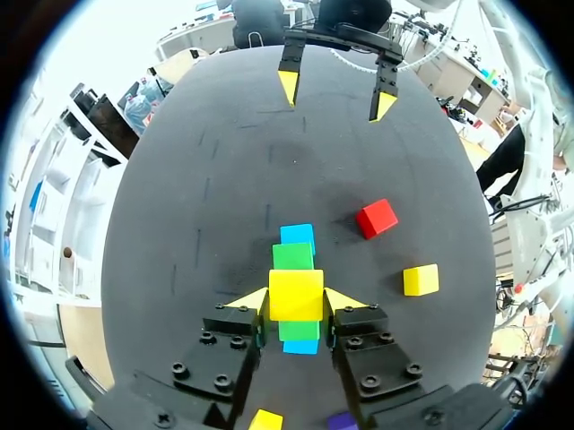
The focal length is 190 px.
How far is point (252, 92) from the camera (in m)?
0.29
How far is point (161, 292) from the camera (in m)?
0.18
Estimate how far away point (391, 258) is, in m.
0.19
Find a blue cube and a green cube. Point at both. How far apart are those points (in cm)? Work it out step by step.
Blue cube: pixel (300, 233), depth: about 17.3 cm
Green cube: pixel (290, 255), depth: about 13.9 cm
Gap across the image: about 1.6 cm
Depth gap = 17.3 - 13.9 = 3.4 cm
Straight-line distance = sqrt(gap across the image^2 + depth gap^2) = sqrt(1.6^2 + 3.4^2) = 3.8 cm
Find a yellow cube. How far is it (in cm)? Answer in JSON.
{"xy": [296, 290], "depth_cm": 10.4}
